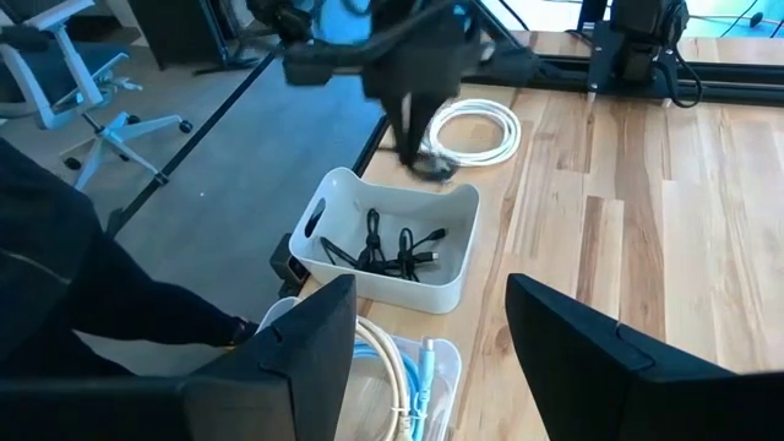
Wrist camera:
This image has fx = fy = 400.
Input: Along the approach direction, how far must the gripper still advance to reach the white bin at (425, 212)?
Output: Something like 15.5 inches.
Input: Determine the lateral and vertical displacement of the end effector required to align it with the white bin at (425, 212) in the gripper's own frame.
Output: Go 0.9 inches to the right and 4.6 inches down.
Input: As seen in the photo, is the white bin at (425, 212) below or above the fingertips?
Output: In the photo, the white bin at (425, 212) is above the fingertips.
